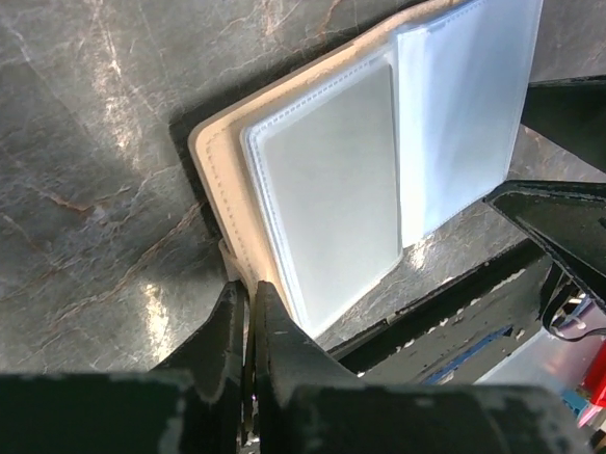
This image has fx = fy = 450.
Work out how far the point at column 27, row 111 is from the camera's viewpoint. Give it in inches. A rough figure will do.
4

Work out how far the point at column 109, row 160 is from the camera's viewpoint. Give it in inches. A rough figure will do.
4

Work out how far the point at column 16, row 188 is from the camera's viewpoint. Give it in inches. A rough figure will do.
4

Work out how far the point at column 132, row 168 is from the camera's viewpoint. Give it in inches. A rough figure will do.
4

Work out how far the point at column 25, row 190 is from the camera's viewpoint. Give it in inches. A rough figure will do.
4

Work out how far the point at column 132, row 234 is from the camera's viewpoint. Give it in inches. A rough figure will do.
5

